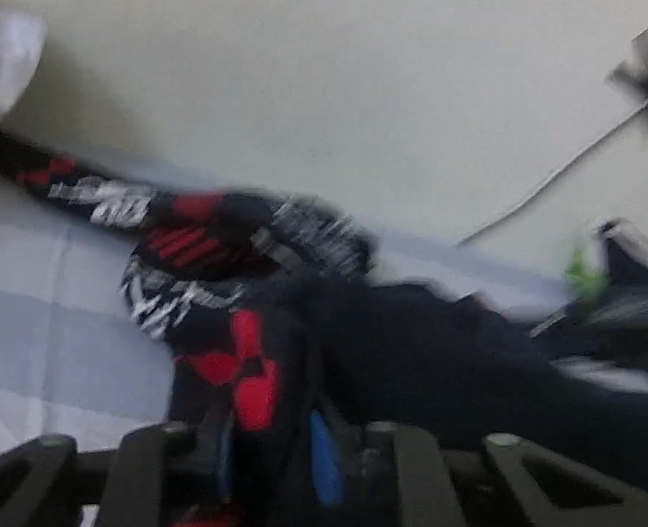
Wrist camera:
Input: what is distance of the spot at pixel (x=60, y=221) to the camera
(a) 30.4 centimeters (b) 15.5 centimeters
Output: (a)
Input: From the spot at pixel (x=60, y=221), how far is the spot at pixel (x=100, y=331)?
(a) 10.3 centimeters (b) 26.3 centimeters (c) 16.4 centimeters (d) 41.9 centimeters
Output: (a)
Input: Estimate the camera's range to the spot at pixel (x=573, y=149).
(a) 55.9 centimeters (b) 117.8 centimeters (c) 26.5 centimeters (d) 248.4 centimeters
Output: (a)
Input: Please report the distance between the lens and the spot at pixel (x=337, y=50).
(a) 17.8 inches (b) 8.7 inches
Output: (a)
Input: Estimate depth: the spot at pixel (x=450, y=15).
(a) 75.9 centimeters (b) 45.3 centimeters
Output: (b)
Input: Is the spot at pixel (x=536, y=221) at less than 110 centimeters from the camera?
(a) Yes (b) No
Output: (a)
